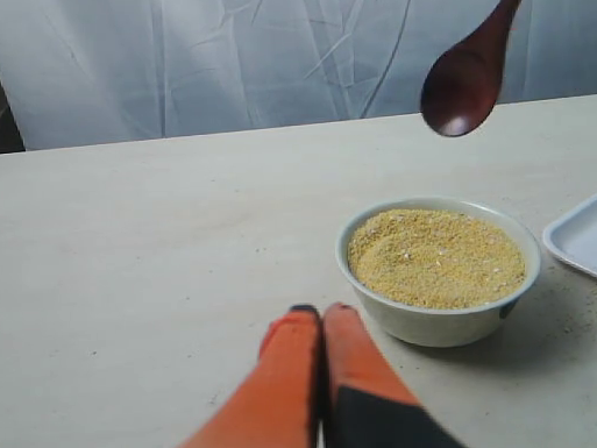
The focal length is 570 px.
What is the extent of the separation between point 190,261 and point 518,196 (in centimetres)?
30.4

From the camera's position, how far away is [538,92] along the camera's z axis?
80.0 centimetres

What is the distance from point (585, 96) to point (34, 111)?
73.8 centimetres

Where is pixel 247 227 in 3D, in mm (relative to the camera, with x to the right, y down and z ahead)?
(-47, 3, 527)

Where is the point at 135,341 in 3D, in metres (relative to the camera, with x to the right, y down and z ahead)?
(-0.115, 0.083, 0.418)

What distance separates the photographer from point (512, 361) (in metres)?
0.36

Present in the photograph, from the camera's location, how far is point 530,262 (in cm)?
37.3

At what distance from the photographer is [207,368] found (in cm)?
38.8

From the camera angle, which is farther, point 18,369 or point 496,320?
point 18,369

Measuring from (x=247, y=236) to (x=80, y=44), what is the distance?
0.43m

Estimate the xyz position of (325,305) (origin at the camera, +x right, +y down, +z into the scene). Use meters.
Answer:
(0.020, 0.060, 0.426)

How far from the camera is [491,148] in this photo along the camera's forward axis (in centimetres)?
61.1

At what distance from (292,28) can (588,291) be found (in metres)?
0.51

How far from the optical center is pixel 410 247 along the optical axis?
413mm

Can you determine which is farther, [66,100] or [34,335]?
[66,100]

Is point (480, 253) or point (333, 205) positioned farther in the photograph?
point (333, 205)

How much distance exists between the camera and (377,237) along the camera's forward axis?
16.56 inches

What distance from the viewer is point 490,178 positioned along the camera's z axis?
55.7 cm

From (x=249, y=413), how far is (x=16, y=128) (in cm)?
87.5

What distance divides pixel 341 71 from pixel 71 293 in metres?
0.48

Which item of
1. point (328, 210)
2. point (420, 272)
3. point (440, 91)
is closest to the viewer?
point (440, 91)

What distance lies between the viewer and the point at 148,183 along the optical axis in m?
0.62

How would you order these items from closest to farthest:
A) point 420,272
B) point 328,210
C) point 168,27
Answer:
1. point 420,272
2. point 328,210
3. point 168,27
